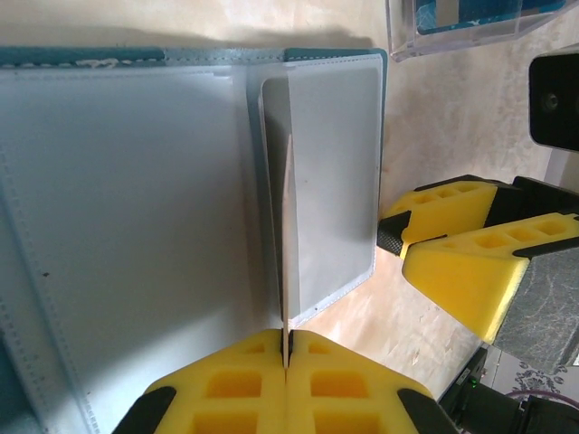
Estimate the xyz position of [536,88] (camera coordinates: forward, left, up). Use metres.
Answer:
(0.165, -0.118, 0.062)

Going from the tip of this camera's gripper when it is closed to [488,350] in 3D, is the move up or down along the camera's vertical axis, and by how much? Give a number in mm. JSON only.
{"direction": "down", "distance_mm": 177}

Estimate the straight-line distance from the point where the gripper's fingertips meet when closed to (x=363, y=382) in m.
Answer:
0.030

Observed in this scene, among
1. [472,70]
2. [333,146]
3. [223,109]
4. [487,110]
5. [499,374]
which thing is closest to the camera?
[223,109]

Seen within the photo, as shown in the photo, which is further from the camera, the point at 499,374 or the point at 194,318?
the point at 499,374

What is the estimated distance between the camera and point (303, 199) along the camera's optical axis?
0.118 m

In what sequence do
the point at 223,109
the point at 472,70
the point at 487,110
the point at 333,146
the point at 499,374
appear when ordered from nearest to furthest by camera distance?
1. the point at 223,109
2. the point at 333,146
3. the point at 472,70
4. the point at 487,110
5. the point at 499,374

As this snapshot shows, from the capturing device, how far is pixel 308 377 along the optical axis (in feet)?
0.220

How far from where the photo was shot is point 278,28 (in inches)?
4.37

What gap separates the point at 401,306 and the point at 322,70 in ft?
0.606

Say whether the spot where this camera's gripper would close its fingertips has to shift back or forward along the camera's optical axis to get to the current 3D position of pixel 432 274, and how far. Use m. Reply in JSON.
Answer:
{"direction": "forward", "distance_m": 0.041}

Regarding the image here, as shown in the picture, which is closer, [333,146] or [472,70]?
[333,146]

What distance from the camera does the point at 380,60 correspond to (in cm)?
13.1

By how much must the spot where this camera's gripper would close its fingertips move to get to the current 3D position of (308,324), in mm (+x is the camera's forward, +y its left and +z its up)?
(71, -11, -14)

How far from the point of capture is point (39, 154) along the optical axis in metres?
0.065

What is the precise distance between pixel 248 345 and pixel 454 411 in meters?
0.476

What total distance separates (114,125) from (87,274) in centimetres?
3.2

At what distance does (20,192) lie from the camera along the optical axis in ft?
0.211

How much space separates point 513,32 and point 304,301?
0.136 m

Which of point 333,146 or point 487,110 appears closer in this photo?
point 333,146

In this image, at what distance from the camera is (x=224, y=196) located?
98 millimetres

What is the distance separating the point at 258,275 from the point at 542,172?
0.621 m

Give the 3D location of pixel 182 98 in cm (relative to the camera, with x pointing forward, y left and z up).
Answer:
(8.2, 2.4, 2.8)

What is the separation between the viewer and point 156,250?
0.287ft

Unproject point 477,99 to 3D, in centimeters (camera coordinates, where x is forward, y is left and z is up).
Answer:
(26.0, -14.3, 8.9)

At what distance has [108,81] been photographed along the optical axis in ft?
0.232

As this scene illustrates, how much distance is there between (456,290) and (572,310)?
0.040 meters
